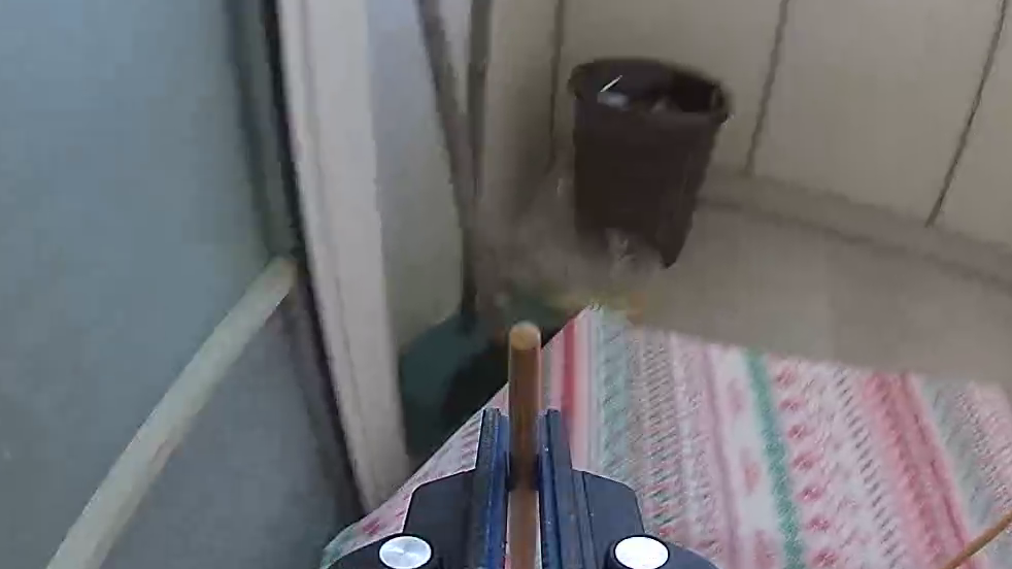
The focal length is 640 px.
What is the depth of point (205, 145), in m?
0.230
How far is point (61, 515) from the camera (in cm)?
16.8
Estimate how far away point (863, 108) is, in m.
1.027
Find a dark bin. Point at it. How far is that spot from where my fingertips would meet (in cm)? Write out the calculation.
Where the fingertips would meet: at (526, 439), depth ~ 13.1 cm
Dark bin: at (644, 120), depth ~ 88.5 cm
Ahead = object depth - fingertip depth = 88.5 - 13.1 = 75.4 cm
Right of the fingertips ~ 16.8 cm
Down from the fingertips ~ -25.6 cm
Total distance = sqrt(ahead**2 + right**2 + down**2) = sqrt(75.4**2 + 16.8**2 + (-25.6)**2) = 81.4 cm
